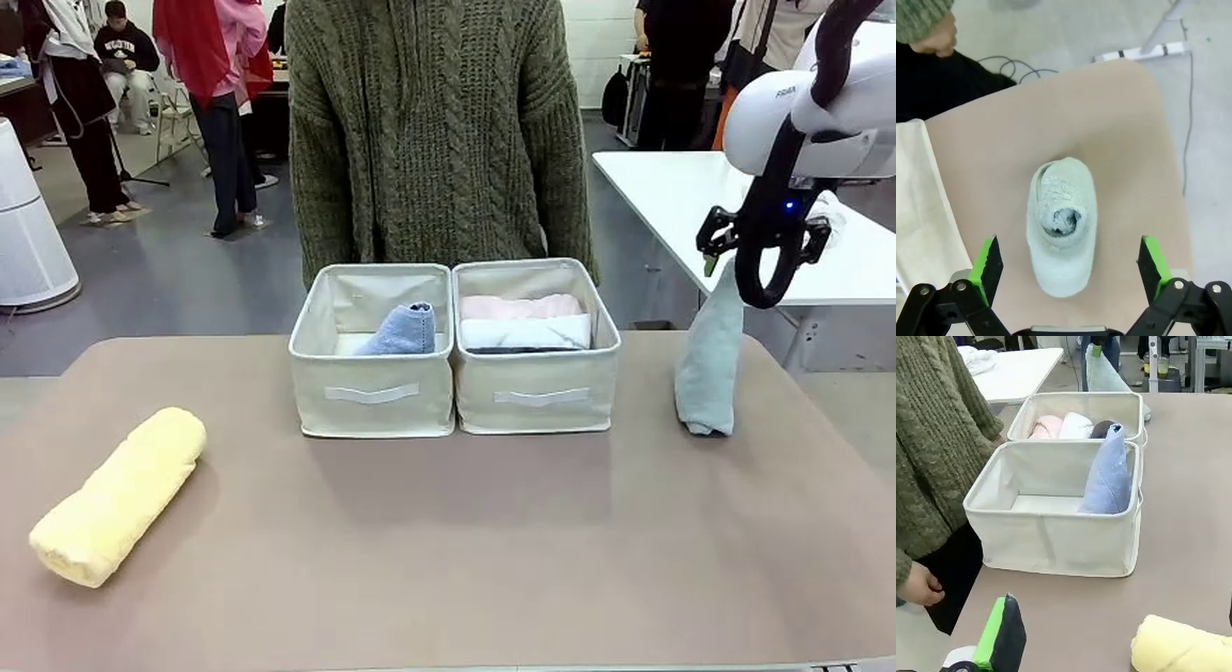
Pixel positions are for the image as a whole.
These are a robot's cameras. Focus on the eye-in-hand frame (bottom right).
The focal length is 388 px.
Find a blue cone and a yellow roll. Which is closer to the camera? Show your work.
Blue cone: pixel (1108, 473), depth ≈ 66.2 cm
Yellow roll: pixel (1189, 652), depth ≈ 44.8 cm
Comparison: 44.8 < 66.2
Closer: yellow roll
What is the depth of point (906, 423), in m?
0.581
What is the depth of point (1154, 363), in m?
2.510
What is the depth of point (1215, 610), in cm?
57.5
